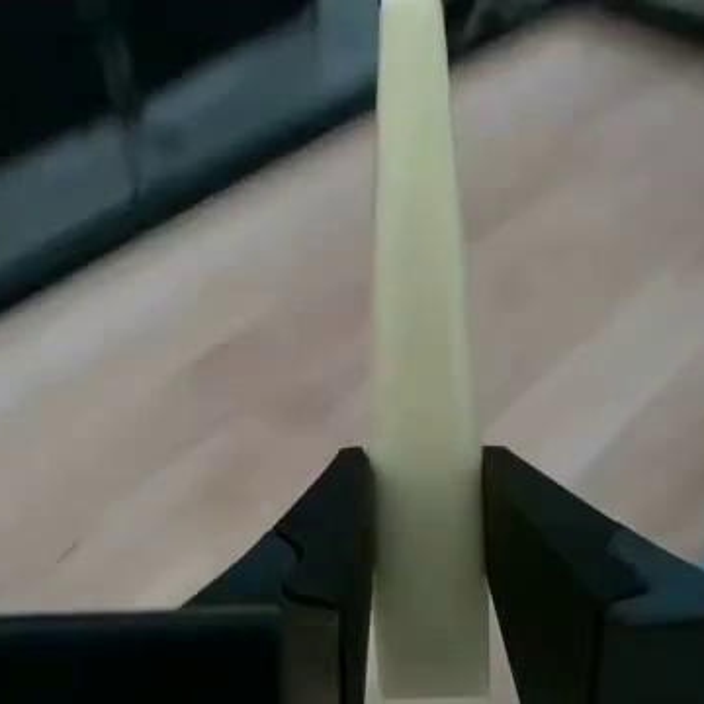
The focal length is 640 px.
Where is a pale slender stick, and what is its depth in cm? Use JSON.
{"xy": [425, 439], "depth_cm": 10.1}
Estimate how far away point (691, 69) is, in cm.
50.7
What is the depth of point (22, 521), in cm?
29.6
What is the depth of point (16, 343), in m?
0.369
